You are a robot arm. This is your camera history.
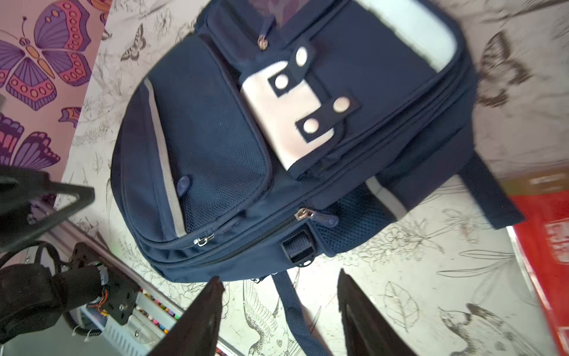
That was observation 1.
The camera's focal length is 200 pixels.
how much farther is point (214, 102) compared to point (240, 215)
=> Point (214, 102) is farther by 0.039 m.
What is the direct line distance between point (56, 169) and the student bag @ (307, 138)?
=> I'd say 0.707 m.
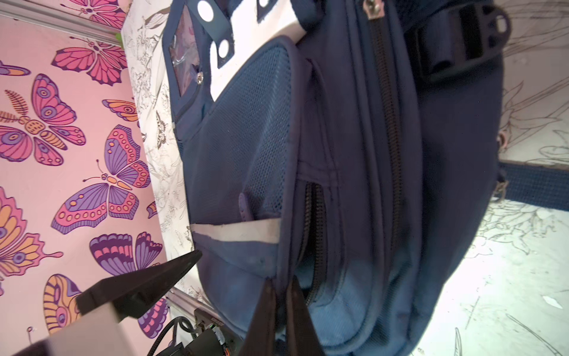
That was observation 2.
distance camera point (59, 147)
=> The depth is 0.503 m.
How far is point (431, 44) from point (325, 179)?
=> ~0.090 m
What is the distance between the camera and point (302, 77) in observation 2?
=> I'd estimate 0.099 m.
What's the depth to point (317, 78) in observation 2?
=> 0.105 m, roughly.
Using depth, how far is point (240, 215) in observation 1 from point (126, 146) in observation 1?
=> I get 0.189 m.
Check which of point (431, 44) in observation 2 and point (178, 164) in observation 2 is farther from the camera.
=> Point (178, 164) in observation 2 is deeper.
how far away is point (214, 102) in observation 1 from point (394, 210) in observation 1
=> The distance is about 0.209 m.
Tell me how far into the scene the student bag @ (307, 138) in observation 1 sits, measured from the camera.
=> The student bag @ (307, 138) in observation 1 sits about 0.180 m away.
